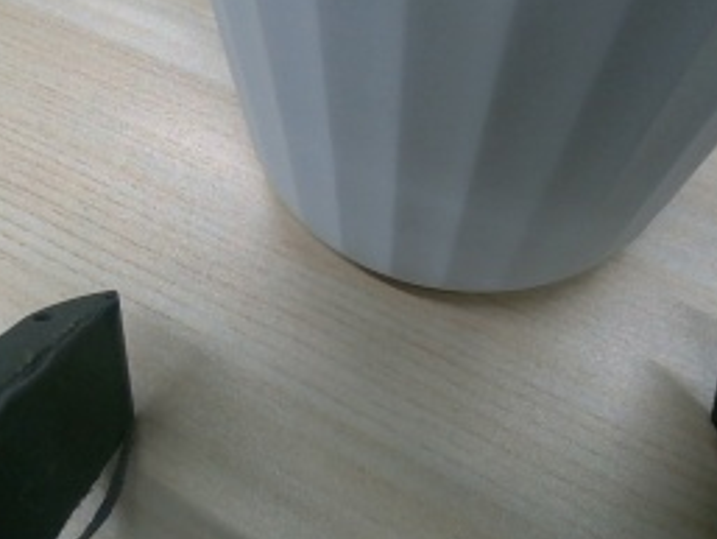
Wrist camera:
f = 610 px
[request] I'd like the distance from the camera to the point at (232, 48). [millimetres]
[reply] The camera is 81 millimetres from the point at (232, 48).
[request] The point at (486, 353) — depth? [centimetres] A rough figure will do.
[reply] Approximately 10 centimetres.
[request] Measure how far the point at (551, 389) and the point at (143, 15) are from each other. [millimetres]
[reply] They're about 122 millimetres apart.
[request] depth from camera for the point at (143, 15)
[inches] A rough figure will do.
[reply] The camera is 6 inches from the point at (143, 15).
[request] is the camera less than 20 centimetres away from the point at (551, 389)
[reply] yes
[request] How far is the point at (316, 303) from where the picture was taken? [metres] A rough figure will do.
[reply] I'd say 0.11 metres.
